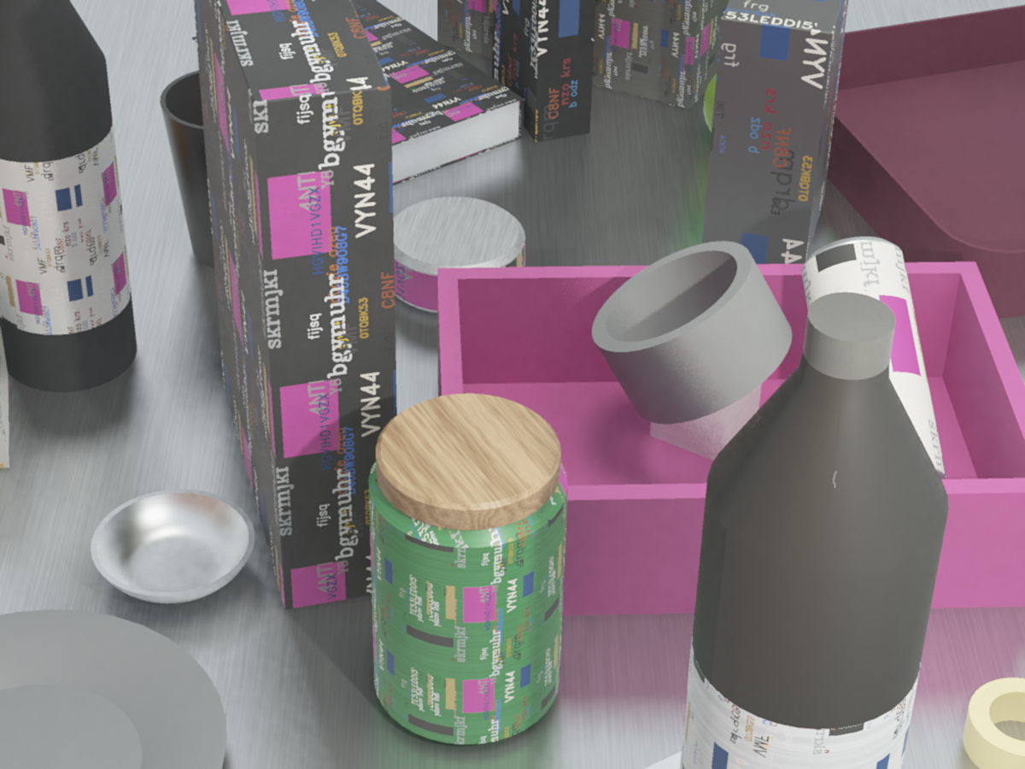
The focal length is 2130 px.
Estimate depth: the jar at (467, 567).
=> Roughly 91.8 cm.
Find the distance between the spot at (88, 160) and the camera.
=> Roughly 112.5 cm.
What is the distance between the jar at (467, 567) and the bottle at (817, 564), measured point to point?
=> Roughly 21.5 cm.
